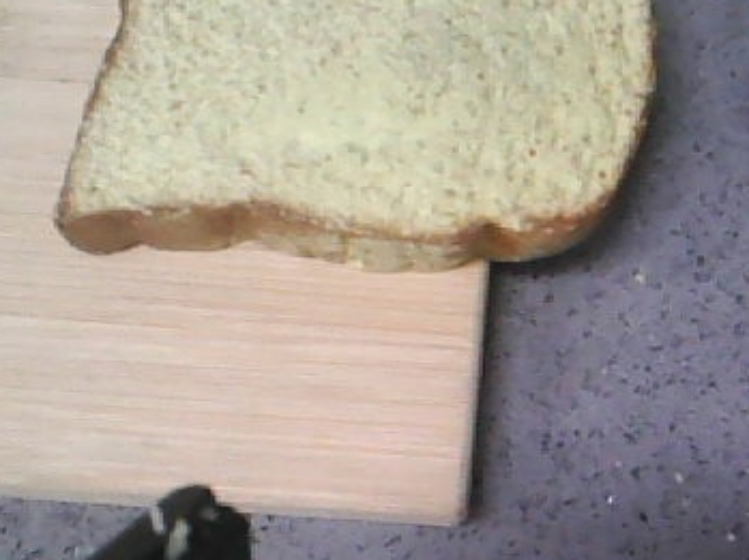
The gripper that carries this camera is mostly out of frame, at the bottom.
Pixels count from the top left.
**Question:** How far off are the gripper fingertips from the light wooden cutting board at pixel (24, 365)? [centimetres]
**Answer:** 18.8

